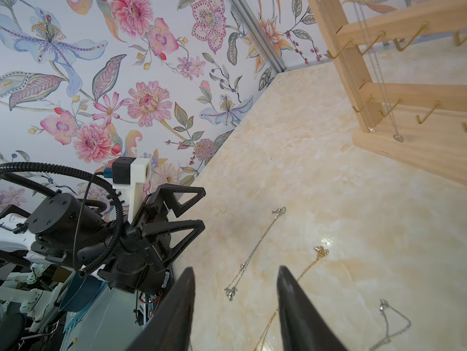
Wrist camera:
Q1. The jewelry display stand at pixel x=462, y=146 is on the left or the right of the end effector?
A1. Right

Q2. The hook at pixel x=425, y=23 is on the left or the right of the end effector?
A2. Right

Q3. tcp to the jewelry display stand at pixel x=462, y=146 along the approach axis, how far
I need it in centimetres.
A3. 16.7 cm

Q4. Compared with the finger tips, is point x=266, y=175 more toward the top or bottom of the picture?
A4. Top

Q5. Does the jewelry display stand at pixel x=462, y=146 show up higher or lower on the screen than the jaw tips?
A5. Higher

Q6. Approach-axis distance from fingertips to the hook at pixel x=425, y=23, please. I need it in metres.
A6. 0.150 m

